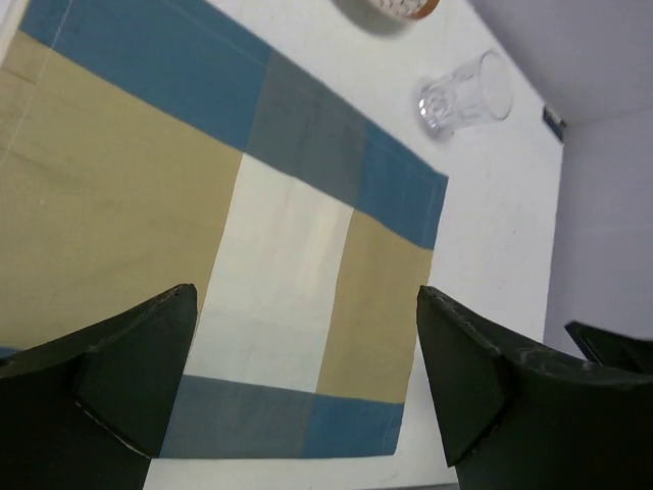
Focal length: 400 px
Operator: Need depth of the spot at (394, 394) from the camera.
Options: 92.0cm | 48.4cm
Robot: 48.4cm
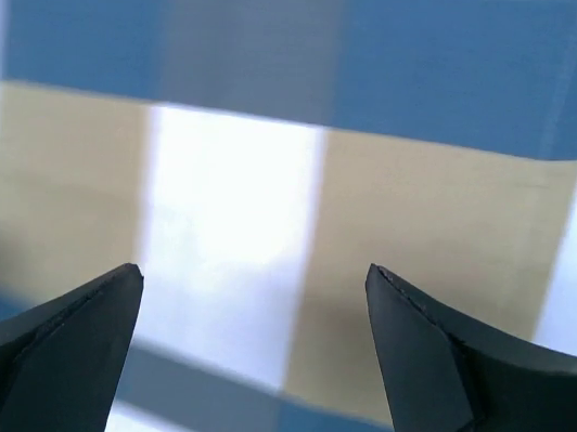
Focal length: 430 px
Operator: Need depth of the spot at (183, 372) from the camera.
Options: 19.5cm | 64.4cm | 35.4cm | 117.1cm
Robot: 35.4cm
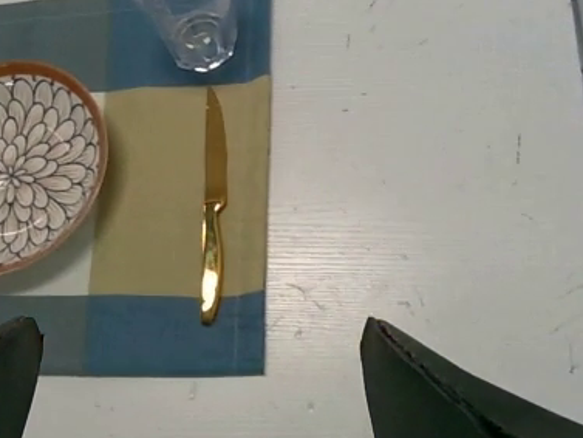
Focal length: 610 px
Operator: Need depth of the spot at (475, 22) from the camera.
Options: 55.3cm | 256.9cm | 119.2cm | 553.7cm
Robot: 55.3cm
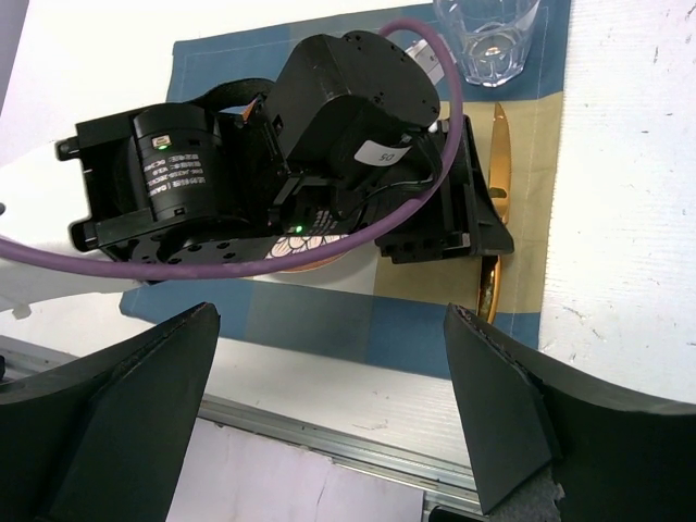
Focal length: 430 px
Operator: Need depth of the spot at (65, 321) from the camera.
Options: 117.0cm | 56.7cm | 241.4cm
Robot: 56.7cm
